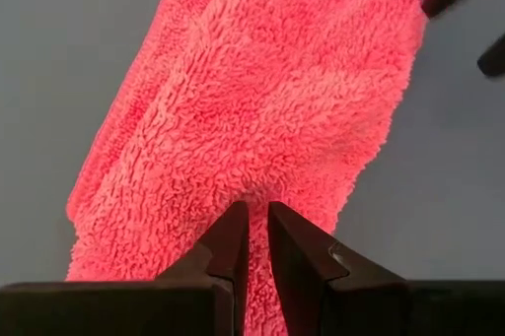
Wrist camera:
Operator: Do the fingers need to come up or go down in the wrist cam's view to aim at the towel located at column 265, row 84?
Robot: up
Operator: teleop check: sideways distance from claw to the towel located at column 265, row 84, in centimetres?
Robot: 0.3 to the right
Operator: How far forward, along the gripper's axis, is the towel located at column 265, row 84 from the tips of the jaws, in centimetres? Number only.
Robot: 1.4
